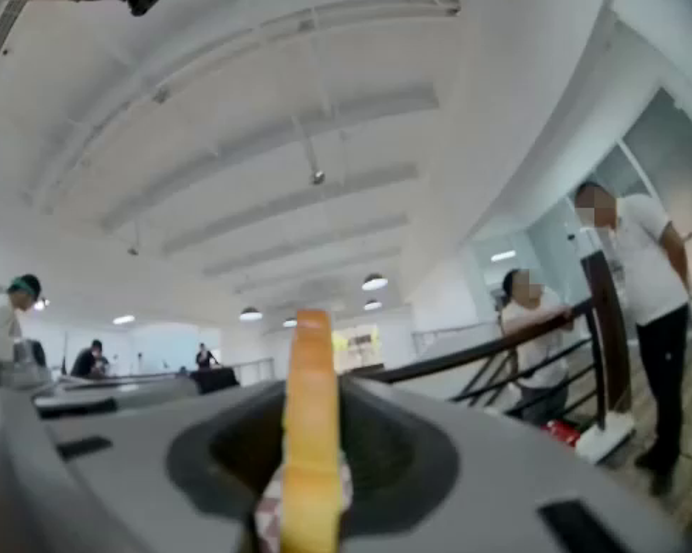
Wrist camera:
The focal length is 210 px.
Query: How far is point x=217, y=266 beyond point x=498, y=245 as seen from the camera? Round it.
Result: 126 cm
Query: Estimate how far from the lens point x=484, y=136 is. Round it.
Result: 176 cm
Query: Where along the depth axis is point x=246, y=218, counting from the camera? Round it.
Result: 377 cm
Query: Hey, which is nearer the camera, point x=194, y=238 or point x=142, y=115?
Result: Point x=142, y=115
Query: Determine the distance from point x=484, y=136 to point x=142, y=115. Round it.
Result: 364 cm
Query: Tell me the distance from the camera to point x=406, y=197. Round it.
Result: 439 cm
